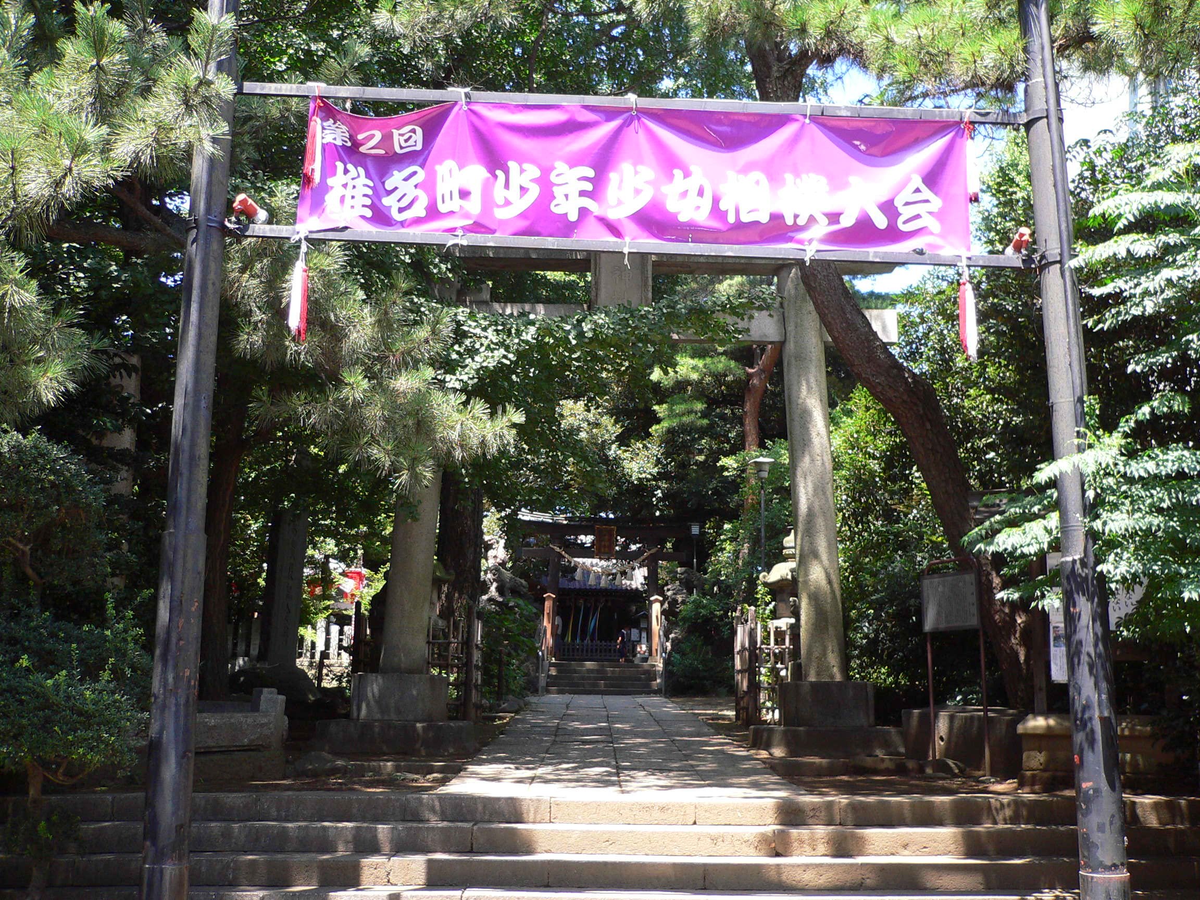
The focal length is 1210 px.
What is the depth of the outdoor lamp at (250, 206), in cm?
605.5
